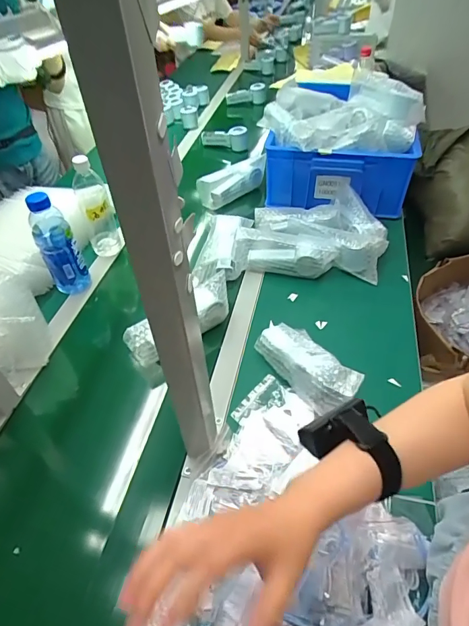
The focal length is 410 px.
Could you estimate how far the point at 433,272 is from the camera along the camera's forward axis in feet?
4.514

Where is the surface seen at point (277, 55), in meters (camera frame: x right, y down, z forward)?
(0.181, -1.073, 1.697)

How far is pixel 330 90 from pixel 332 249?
1.579ft

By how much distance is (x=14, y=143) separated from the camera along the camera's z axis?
1.140 meters

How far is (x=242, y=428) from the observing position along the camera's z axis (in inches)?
23.72

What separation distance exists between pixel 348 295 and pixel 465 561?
0.550 metres

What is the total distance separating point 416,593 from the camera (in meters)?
0.459

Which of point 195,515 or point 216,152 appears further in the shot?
point 216,152

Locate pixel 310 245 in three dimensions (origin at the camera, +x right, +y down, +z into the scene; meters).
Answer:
(0.153, -0.136, 0.820)

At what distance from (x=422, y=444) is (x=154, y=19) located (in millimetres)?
384

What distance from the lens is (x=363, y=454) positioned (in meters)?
0.339

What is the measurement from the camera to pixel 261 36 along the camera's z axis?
1895 mm

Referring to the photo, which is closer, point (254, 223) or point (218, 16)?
point (254, 223)

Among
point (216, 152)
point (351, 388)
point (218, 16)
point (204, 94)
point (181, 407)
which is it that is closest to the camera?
point (181, 407)

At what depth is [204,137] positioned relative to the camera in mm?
1275

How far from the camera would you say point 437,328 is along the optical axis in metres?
1.367

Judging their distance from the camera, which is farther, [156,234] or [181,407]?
[181,407]

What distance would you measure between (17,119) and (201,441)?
1020 millimetres

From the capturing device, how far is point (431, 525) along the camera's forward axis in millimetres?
499

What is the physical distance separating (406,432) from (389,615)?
0.230 m

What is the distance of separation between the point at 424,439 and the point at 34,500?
769mm

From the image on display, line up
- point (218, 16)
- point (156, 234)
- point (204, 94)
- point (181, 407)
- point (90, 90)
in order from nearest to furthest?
point (90, 90), point (156, 234), point (181, 407), point (204, 94), point (218, 16)

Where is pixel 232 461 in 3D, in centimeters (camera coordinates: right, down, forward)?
(-0.3, 20.3, 55.9)
